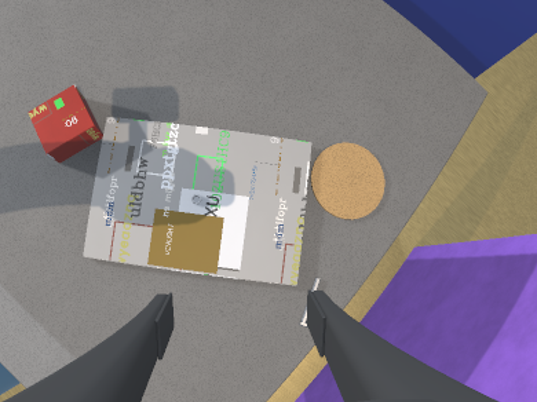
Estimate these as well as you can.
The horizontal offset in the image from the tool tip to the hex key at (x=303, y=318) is seventy-two millimetres to the right.
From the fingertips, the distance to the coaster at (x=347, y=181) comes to three hundred thirty-nine millimetres.
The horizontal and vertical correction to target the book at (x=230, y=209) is eight millimetres to the left and eight millimetres up.
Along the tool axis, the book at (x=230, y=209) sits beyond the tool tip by two hundred ninety millimetres.
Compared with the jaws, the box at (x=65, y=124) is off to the left.
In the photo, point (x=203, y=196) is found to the left of the gripper.
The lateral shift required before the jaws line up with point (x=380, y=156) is one hundred seventy millimetres to the right.
